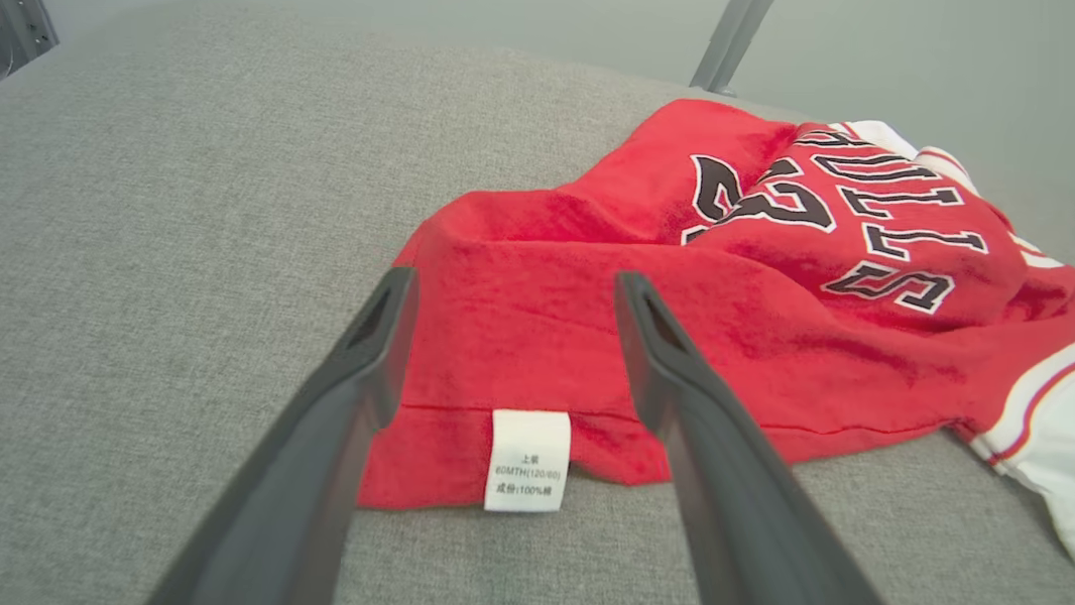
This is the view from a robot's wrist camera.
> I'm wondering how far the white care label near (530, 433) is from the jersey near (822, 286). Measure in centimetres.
approx 15.7 cm
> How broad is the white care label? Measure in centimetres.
My estimate is 2.5 cm.
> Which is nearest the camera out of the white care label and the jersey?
The white care label is closer.
